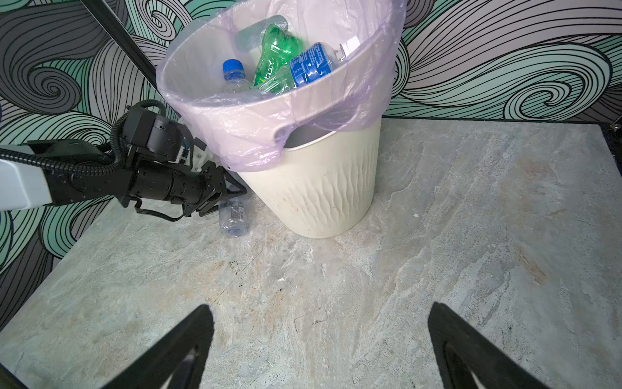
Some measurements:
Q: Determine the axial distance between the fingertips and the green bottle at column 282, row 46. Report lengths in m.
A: I'd say 0.329 meters.
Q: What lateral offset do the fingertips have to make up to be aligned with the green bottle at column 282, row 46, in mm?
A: Should be 53 millimeters to the left.
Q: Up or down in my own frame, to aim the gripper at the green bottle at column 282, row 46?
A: You'd move up.
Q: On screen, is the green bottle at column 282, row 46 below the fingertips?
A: No.
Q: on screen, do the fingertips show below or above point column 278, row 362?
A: In the 2D image, the fingertips are above point column 278, row 362.
